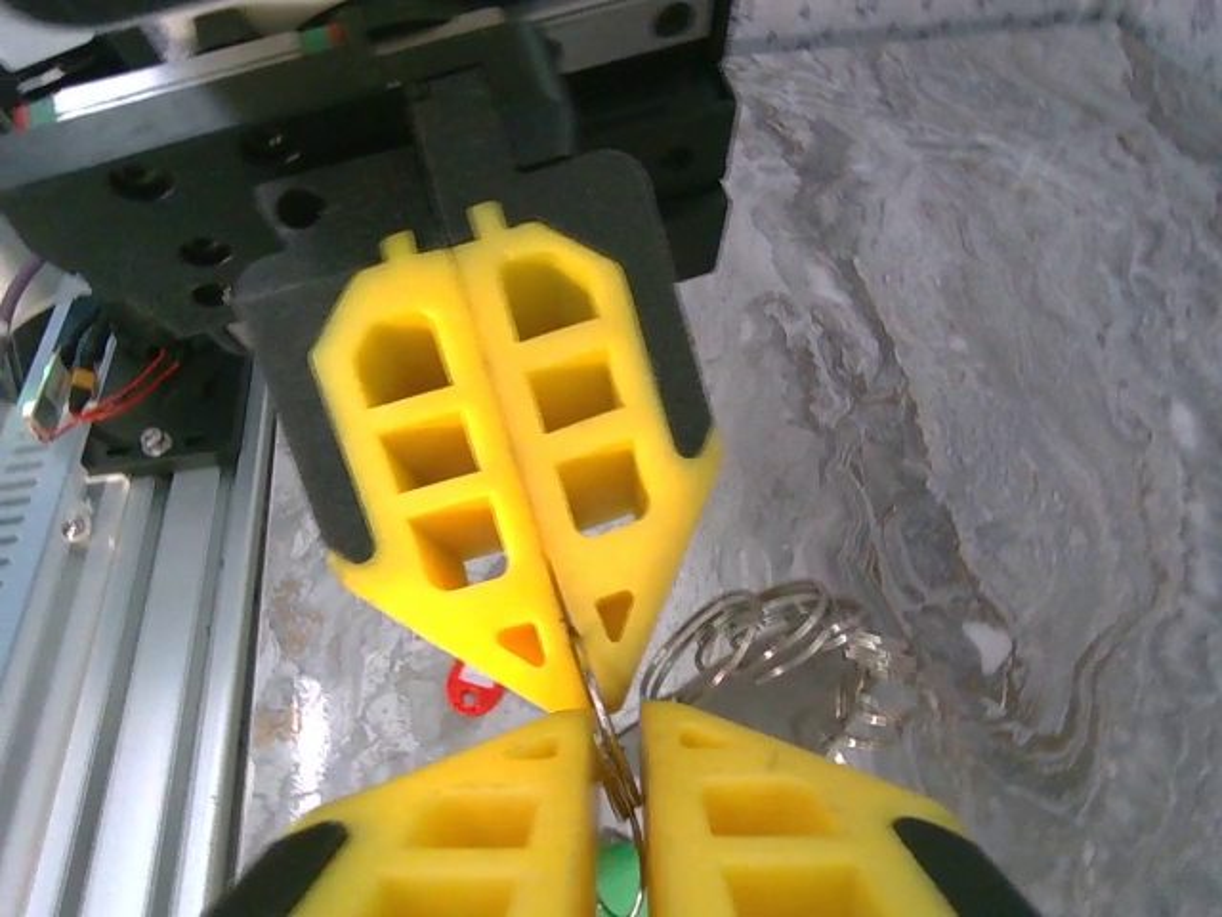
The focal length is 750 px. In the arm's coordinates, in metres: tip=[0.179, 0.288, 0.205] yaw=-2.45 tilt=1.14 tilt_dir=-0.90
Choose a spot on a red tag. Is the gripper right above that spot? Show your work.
Red tag: at (472, 692)
Spot straight below the gripper: below the picture
Offset right in the picture ≈ -0.051 m
Offset up in the picture ≈ 0.084 m
Picture right, in the arm's axes = (cos(yaw), sin(yaw)) = (cos(-2.45), sin(-2.45)) = (-0.770, -0.638)
Picture up, in the arm's axes = (-sin(yaw), cos(yaw)) = (0.638, -0.770)
Move = offset right · picture right + offset up · picture up = -0.051 · (-0.770, -0.638) + 0.084 · (0.638, -0.770) = (0.093, -0.032) m
New position = tip + move = (0.179, 0.288) + (0.093, -0.032) = (0.272, 0.256) m
Length of the move = √(0.093² + (-0.032)²) = 0.098 m
Lined up (within 0.02 m)? 0.098 ≥ 0.02, so no
